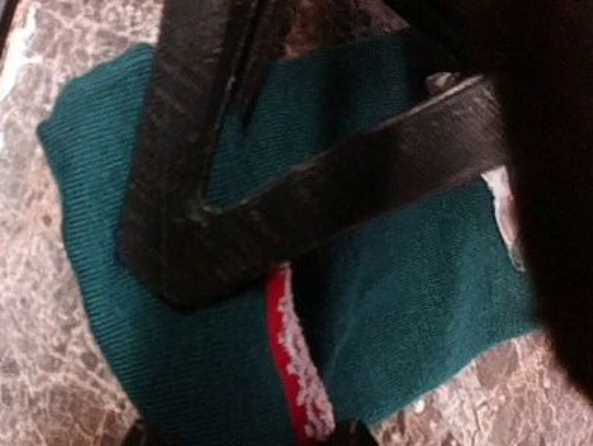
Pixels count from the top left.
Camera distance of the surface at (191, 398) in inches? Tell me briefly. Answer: The depth is 3.0 inches.
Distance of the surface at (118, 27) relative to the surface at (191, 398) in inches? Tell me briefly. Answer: I get 3.0 inches.
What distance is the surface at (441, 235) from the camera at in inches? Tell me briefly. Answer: I'd say 4.6 inches.
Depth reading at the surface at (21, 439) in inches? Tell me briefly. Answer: It's about 3.3 inches away.
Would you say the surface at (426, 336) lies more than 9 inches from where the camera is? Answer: No.
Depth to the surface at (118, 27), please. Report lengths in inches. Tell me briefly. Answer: Looks like 3.9 inches.
